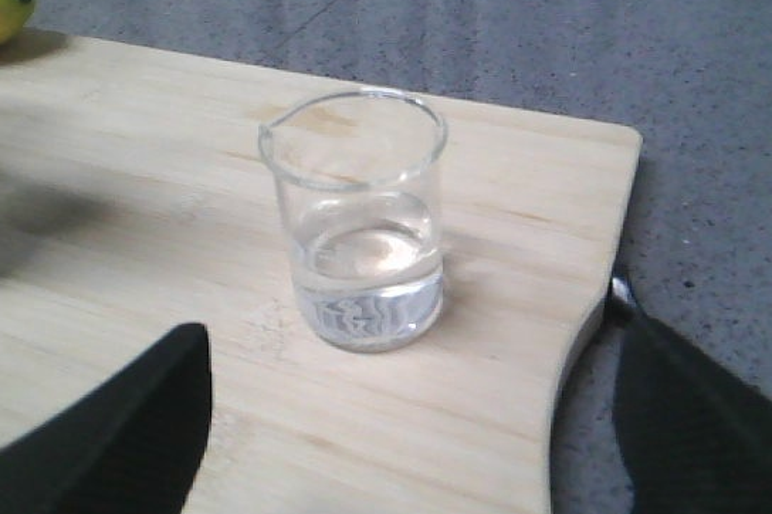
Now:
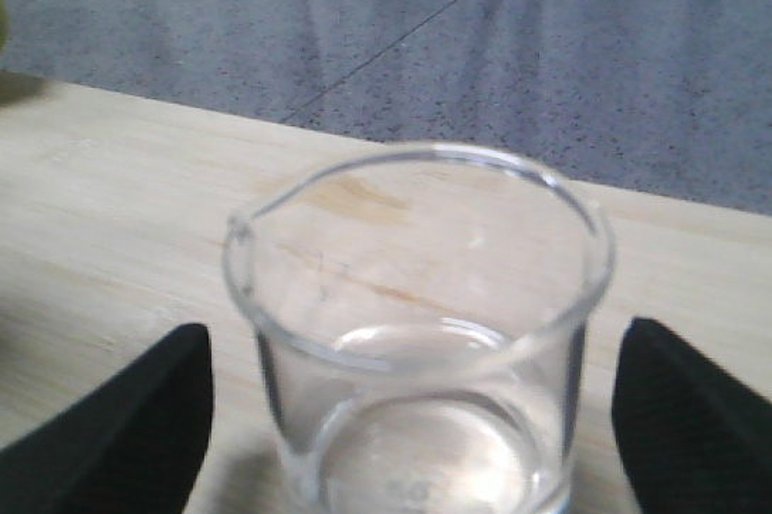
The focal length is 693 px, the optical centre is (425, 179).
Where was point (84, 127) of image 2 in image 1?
[108, 72]
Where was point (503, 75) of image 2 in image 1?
[433, 18]
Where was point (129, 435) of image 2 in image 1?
on the gripper
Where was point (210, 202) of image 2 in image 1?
[215, 125]
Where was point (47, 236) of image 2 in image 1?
[105, 152]
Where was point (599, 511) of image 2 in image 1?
[459, 282]
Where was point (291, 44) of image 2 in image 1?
out of view
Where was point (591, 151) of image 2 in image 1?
[494, 79]
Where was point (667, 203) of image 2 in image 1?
[532, 115]
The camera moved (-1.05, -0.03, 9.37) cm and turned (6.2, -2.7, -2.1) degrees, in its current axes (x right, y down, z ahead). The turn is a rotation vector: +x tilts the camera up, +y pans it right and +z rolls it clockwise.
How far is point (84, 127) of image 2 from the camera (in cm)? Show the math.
Match in image 1: (108, 72)
Lens distortion: small
Without the rotation = (108, 72) rotated by (-6.2, 2.7, 2.1) degrees = (153, 139)
Shift in x = 153 − 84 = 69 px
Pixels from centre = 153 − 425 = -272 px
Depth = (focal length × move right − pixels from centre × move ahead) / shift = (693 × (-1.05) − (-272) × 9.37) / 69 = (-727.65 − (-2548.64)) / 69 = 1820.99 / 69 = 26.4 cm
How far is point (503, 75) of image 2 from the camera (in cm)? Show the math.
Match in image 1: (433, 18)
Lens distortion: small
Without the rotation = (433, 18) rotated by (-6.2, 2.7, 2.1) degrees = (470, 96)
Shift in x = 470 − 503 = -33 px
Pixels from centre = 470 − 425 = 45 px
Depth = (focal length × move right − pixels from centre × move ahead) / shift = (693 × (-1.05) − 45 × 9.37) / (-33) = (-727.65 − 421.65) / (-33) = -1149.3 / (-33) = 34.8 cm
